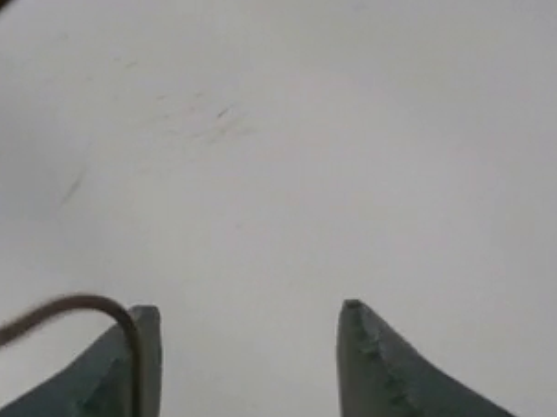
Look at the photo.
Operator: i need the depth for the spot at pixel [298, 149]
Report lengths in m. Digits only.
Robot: 0.417
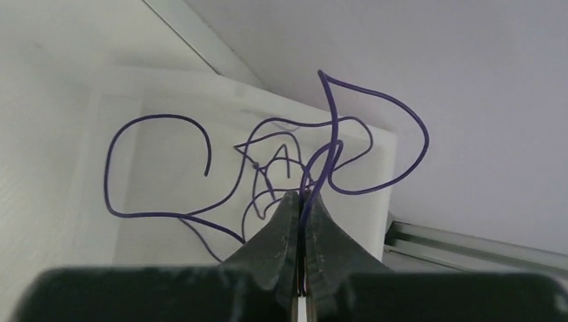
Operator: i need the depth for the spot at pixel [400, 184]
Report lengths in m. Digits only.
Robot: 0.333
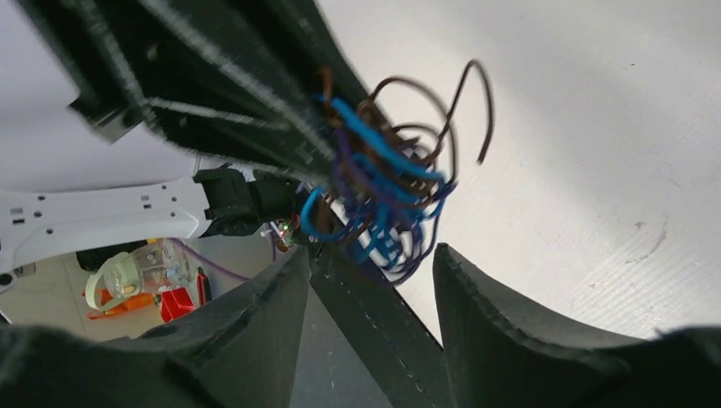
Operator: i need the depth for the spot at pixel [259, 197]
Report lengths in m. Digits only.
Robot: 0.563
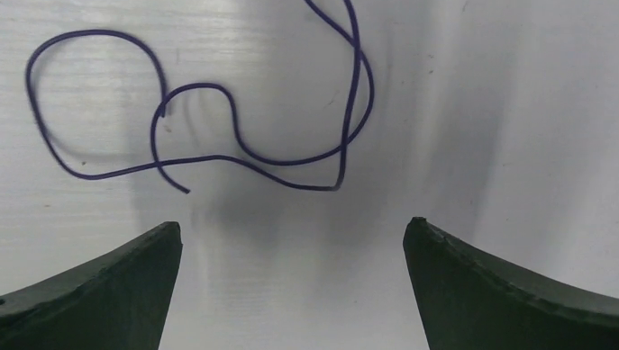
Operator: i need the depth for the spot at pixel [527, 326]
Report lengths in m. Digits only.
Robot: 0.073
